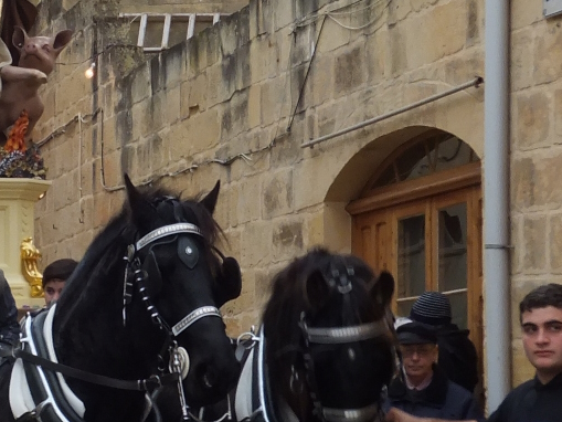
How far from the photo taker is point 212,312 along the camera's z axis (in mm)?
4954

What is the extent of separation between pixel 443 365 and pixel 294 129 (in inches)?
110

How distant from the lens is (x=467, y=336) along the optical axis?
859 cm

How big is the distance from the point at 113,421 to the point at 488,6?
375 cm

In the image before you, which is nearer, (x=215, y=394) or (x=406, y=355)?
(x=215, y=394)

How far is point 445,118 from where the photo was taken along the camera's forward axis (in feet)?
28.9

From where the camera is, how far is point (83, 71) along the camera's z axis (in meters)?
14.8

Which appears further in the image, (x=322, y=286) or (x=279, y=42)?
(x=279, y=42)

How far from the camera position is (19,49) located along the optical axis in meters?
11.8

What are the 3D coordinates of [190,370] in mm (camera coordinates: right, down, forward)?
(-266, 471, 4872)

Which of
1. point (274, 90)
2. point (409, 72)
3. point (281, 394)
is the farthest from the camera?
point (274, 90)

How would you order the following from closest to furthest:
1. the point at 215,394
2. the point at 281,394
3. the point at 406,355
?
the point at 215,394, the point at 281,394, the point at 406,355

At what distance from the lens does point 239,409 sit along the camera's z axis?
239 inches

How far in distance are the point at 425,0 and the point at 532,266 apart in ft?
5.94

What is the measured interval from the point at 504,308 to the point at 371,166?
79.7 inches

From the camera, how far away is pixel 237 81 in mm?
11422

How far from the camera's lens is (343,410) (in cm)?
511

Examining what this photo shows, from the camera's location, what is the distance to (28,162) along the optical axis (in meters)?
11.4

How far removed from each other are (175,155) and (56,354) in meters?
7.11

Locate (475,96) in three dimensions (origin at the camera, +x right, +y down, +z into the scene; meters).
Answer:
(0.98, -0.58, 8.53)

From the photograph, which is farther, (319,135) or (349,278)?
(319,135)

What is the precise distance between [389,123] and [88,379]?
14.3 ft

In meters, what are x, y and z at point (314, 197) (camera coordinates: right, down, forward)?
(0.20, -0.08, 10.24)
